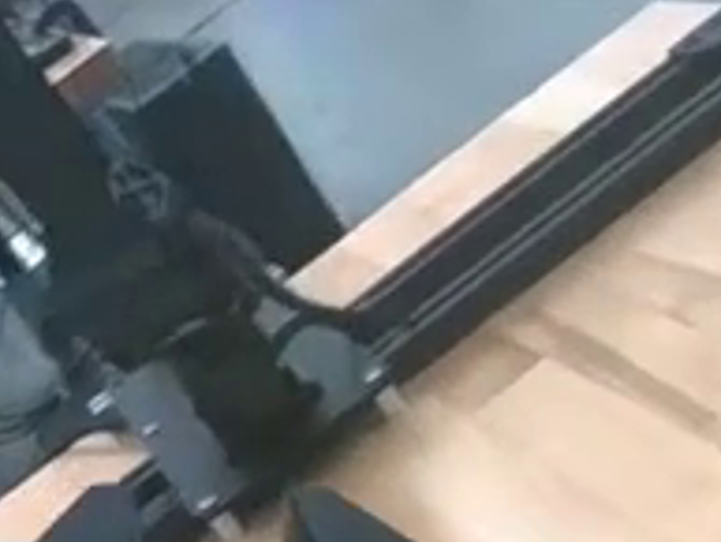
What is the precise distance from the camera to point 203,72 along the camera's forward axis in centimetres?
246.9

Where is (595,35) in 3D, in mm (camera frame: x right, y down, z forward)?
(516, -535, 3015)

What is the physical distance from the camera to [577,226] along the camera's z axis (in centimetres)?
68.3

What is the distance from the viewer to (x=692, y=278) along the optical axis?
24.09 inches

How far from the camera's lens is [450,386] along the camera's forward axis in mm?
635

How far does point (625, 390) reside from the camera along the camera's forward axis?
0.569 m

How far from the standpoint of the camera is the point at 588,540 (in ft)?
1.659

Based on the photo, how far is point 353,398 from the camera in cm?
63.4

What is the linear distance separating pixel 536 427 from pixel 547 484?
4.0cm

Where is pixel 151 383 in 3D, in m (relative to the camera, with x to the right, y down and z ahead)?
(-0.118, 0.062, 0.678)

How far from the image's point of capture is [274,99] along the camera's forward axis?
382.9 centimetres

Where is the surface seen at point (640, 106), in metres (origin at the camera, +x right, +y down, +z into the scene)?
(0.151, -0.091, 0.738)

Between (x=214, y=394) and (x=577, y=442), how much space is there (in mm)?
179

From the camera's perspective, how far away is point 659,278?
625 mm
